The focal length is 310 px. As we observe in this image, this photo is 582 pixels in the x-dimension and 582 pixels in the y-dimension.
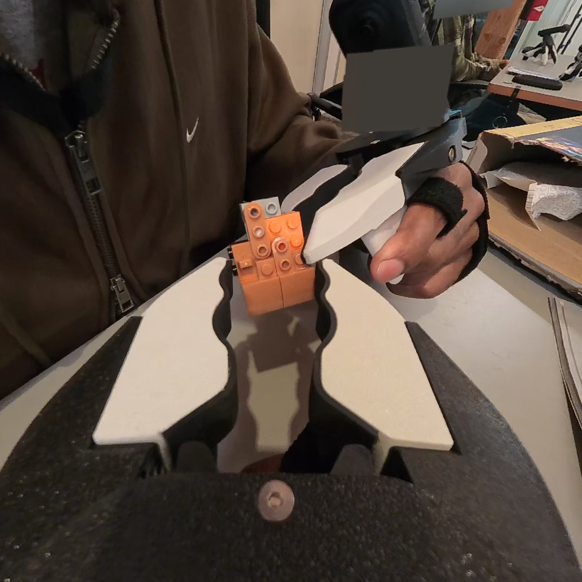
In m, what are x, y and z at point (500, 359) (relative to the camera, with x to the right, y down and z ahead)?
(0.164, 0.053, 0.258)

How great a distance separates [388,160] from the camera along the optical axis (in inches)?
6.28

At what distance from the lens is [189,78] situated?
0.702ft

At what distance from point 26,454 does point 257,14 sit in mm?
748

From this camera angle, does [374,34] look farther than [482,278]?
No

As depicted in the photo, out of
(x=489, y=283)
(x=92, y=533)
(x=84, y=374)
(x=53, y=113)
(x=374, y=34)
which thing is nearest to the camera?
(x=92, y=533)

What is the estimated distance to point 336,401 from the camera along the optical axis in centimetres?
7.2

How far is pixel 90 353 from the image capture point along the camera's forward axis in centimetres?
22.2

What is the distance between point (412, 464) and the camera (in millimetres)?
62

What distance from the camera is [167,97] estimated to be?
19.0 cm

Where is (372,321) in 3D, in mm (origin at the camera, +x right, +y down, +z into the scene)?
(24, 9, 96)

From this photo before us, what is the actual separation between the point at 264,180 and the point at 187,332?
30.8 centimetres

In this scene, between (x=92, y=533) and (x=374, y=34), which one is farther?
(x=374, y=34)

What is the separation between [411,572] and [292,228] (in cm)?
11.2

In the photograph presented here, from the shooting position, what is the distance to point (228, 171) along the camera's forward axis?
0.300m

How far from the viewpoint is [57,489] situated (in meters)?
0.053

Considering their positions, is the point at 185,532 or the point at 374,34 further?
the point at 374,34

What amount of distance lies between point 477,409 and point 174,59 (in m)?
0.247

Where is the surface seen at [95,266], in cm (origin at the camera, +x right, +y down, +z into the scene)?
(-12.9, -1.7, 19.8)

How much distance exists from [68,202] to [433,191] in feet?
0.638

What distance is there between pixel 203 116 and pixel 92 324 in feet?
0.596

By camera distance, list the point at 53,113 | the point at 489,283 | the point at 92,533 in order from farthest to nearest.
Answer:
the point at 489,283 → the point at 53,113 → the point at 92,533

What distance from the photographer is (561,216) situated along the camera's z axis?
1.289ft
